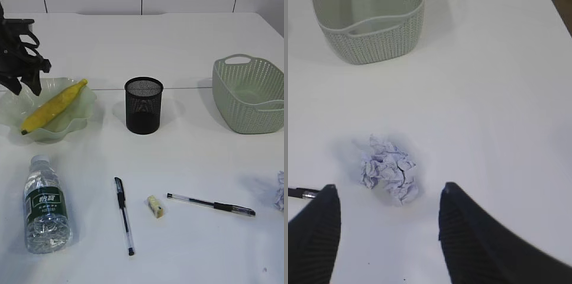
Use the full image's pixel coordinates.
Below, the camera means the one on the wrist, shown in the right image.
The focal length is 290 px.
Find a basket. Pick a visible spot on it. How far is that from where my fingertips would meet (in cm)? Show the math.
Where the fingertips would meet: pixel (387, 191), depth ≈ 12.1 cm
Basket: pixel (372, 41), depth ≈ 39.9 cm
Ahead = object depth - fingertip depth = 39.9 - 12.1 = 27.8 cm
Right of the fingertips ≈ -2.3 cm
Down from the fingertips ≈ -14.8 cm
Straight-line distance = sqrt(ahead^2 + right^2 + down^2) = sqrt(27.8^2 + (-2.3)^2 + (-14.8)^2) = 31.6 cm
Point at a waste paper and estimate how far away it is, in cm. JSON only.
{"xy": [388, 168], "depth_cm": 33.5}
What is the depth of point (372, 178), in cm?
36.1
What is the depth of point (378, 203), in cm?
36.3
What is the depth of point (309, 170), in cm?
39.4
